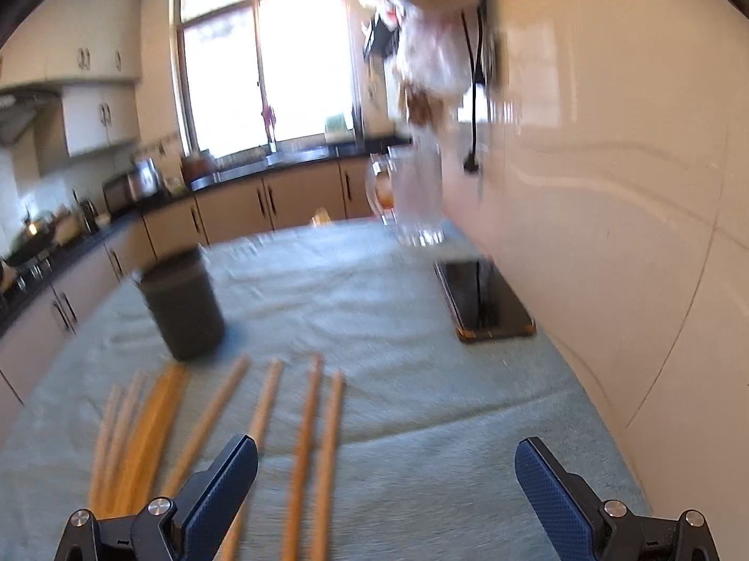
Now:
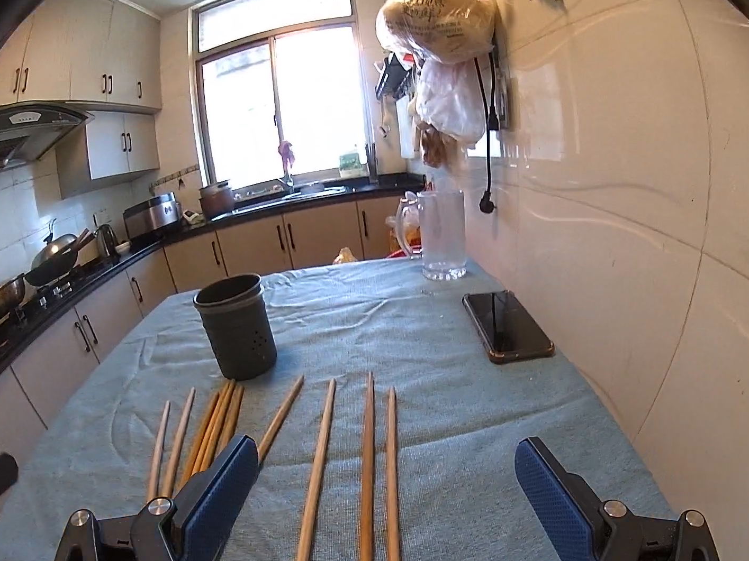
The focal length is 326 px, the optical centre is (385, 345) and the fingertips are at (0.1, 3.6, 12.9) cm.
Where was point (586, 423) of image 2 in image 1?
[566, 423]
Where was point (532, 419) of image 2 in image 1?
[501, 415]
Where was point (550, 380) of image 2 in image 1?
[527, 367]
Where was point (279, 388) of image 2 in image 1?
[223, 370]
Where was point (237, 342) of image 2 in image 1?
[181, 321]
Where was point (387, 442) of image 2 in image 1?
[327, 438]
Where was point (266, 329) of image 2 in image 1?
[211, 305]
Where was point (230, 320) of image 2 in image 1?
[173, 299]
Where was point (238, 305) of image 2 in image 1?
[182, 282]
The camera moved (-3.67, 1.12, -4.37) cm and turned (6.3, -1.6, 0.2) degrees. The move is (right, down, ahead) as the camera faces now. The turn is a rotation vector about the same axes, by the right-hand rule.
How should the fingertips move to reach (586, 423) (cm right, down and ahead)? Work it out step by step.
In image 1: (566, 423)
Lens distortion: too large to triangulate
Estimated depth ≈ 24.2 cm
Right of the camera ≈ 17.7 cm
Down from the camera ≈ 6.9 cm
From the fingertips = (right, down, depth) − fingertips = (17.7, 6.9, 24.2) − (0.1, 3.6, 12.9) = (17.6, 3.3, 11.3) cm
Between the fingers? no
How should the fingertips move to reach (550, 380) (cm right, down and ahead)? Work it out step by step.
In image 1: (527, 367)
Lens distortion: too large to triangulate
Estimated depth ≈ 29.9 cm
Right of the camera ≈ 16.7 cm
Down from the camera ≈ 3.6 cm
From the fingertips = (right, down, depth) − fingertips = (16.7, 3.6, 29.9) − (0.1, 3.6, 12.9) = (16.6, 0.0, 17.0) cm
Between the fingers? no
